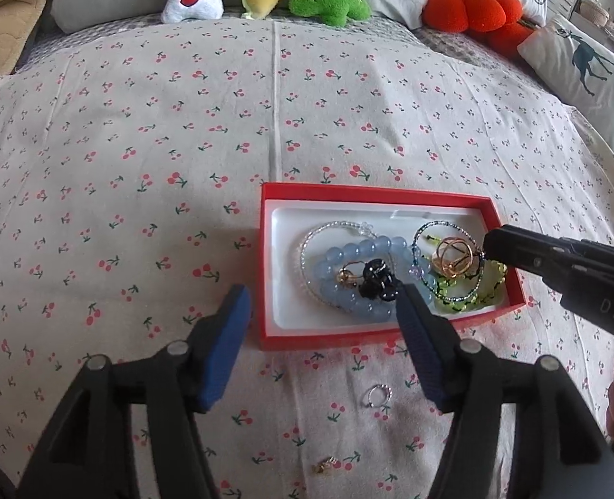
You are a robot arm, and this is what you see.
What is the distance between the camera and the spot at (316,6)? About 390 mm
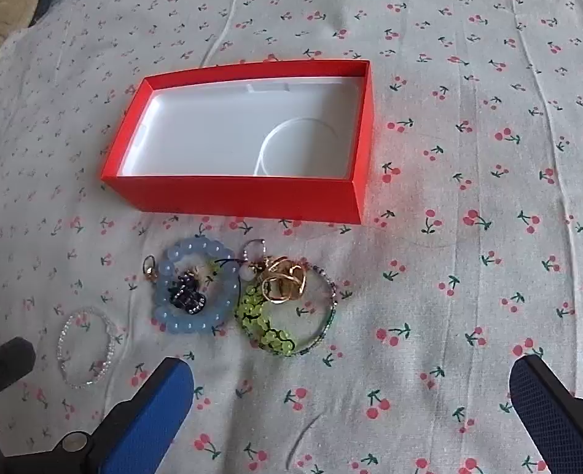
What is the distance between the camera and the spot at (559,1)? About 263 mm
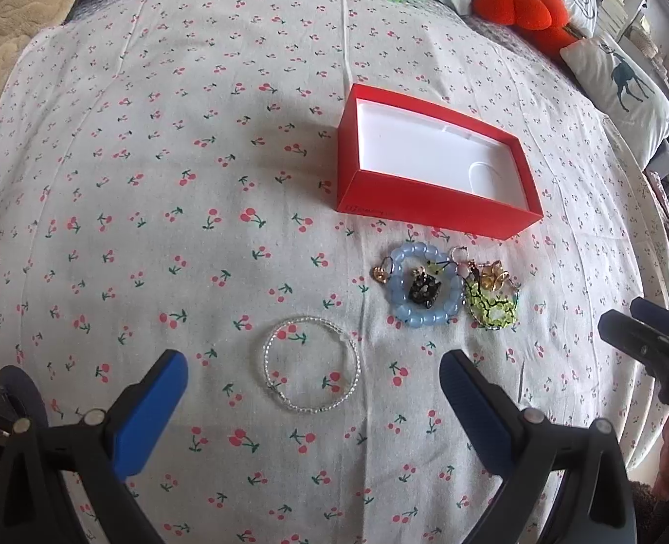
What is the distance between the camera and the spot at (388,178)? About 187 mm
